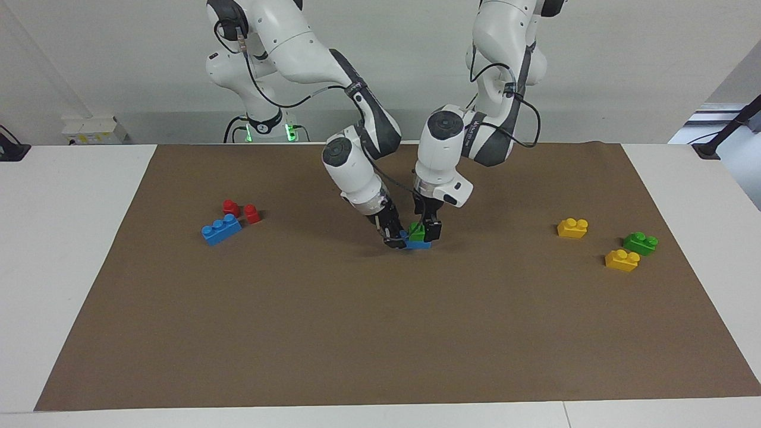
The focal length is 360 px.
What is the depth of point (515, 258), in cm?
99.1
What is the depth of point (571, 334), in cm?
87.4
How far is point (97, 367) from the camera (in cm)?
81.2
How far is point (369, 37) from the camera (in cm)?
159.5
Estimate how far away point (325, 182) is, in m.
1.142
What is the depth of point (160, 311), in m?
0.892
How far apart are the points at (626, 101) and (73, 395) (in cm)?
248.4
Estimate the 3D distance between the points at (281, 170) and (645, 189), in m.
1.152
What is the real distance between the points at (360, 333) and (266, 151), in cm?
68.6
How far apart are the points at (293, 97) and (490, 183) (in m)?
1.148
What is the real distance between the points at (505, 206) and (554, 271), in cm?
23.4
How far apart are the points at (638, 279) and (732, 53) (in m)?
1.579
